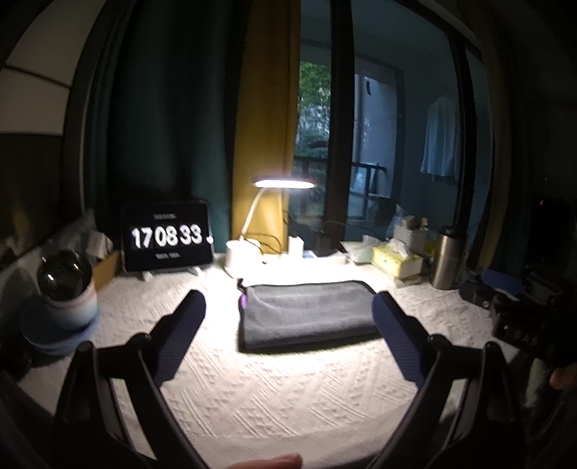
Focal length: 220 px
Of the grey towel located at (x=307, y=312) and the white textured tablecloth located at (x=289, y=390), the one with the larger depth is the grey towel.
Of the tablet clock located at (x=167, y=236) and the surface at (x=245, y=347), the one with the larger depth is the tablet clock located at (x=167, y=236).
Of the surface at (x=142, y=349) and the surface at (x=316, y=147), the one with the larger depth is the surface at (x=316, y=147).
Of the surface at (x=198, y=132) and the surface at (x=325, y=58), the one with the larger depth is the surface at (x=325, y=58).
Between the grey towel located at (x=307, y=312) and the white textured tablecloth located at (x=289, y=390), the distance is 7.0 inches.
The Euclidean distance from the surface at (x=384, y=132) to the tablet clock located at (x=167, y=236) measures 101.6 inches.
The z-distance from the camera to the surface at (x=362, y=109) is 96.8 inches.
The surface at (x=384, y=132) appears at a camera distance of 88.9 inches.
